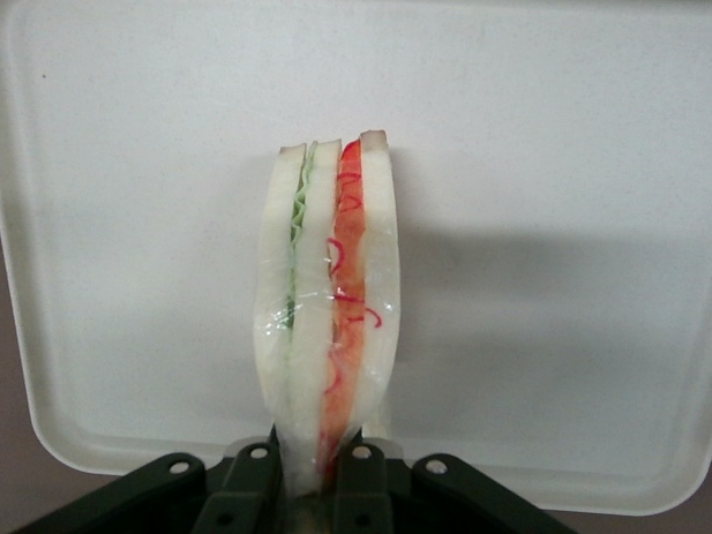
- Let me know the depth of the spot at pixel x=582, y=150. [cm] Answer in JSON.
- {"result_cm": 21.1}
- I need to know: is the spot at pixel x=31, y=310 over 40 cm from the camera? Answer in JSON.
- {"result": false}
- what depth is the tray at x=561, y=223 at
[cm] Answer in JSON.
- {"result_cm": 22.0}
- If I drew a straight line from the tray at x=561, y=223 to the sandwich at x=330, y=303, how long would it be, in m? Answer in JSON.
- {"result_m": 0.137}
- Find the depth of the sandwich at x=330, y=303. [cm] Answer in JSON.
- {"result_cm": 14.3}
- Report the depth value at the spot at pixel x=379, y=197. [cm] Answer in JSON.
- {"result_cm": 16.8}
